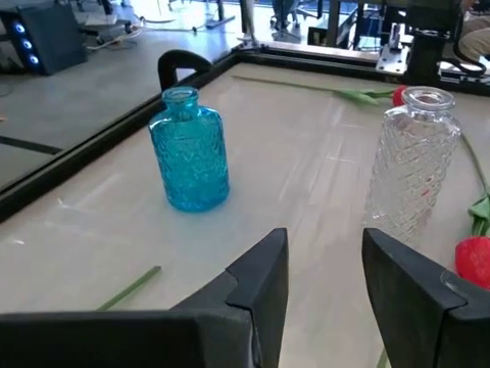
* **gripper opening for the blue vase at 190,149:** 5.9 centimeters
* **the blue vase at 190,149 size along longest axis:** 11.3 centimeters
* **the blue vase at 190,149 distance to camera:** 28.5 centimeters
